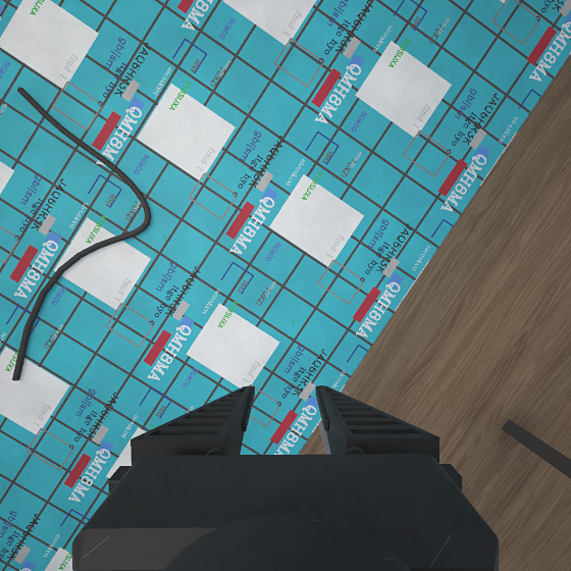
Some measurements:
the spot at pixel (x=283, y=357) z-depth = 30.8 centimetres
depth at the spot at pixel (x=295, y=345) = 30.7 centimetres
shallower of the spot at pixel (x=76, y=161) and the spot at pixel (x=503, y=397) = The spot at pixel (x=76, y=161)
